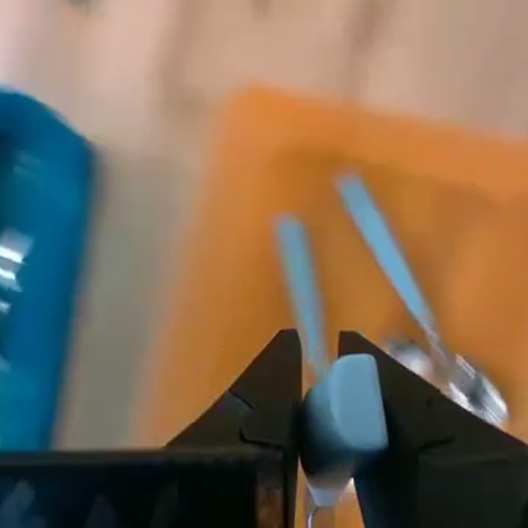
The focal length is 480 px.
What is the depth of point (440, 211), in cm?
26.2
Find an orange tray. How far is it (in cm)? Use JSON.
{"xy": [514, 213], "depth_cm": 25.5}
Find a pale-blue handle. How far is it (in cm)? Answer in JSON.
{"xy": [357, 200], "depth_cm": 26.4}
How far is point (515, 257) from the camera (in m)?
0.255
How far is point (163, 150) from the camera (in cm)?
29.1
